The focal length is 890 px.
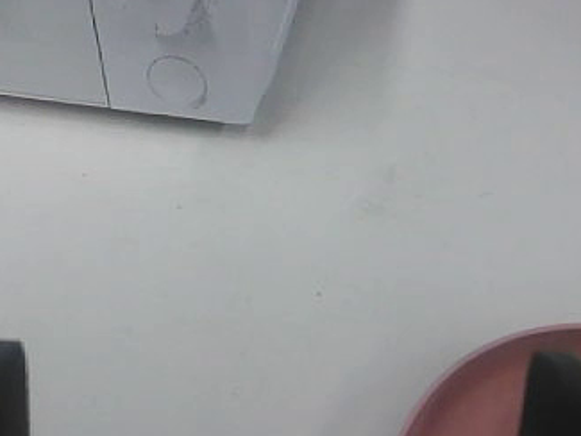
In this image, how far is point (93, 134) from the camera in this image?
56.3cm

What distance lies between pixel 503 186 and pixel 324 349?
15.7cm

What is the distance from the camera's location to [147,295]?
0.473 m

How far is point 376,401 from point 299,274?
86 mm

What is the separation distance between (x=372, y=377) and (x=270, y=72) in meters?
0.217

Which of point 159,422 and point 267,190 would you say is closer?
point 159,422

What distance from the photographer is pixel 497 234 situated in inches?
19.59

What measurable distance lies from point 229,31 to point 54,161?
0.459 feet

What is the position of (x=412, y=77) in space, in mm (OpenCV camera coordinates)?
(82, -94, 597)

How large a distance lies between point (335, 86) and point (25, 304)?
9.68 inches

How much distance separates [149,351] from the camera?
17.63 inches

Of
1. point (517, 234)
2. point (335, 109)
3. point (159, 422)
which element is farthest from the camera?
point (335, 109)

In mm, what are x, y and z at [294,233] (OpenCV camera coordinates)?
(2, 8, 502)

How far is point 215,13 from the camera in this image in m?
0.489

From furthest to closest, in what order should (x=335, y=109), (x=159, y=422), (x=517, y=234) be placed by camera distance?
(x=335, y=109) > (x=517, y=234) > (x=159, y=422)

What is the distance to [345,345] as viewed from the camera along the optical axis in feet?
1.469

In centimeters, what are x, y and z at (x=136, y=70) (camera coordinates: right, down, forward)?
(-9.2, -8.8, 53.0)

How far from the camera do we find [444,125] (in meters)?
0.563

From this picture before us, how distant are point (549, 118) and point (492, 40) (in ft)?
0.290

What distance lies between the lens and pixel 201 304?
0.467 meters

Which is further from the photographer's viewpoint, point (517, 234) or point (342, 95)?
point (342, 95)

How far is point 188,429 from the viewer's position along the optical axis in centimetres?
41.7

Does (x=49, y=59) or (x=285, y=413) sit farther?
(x=49, y=59)
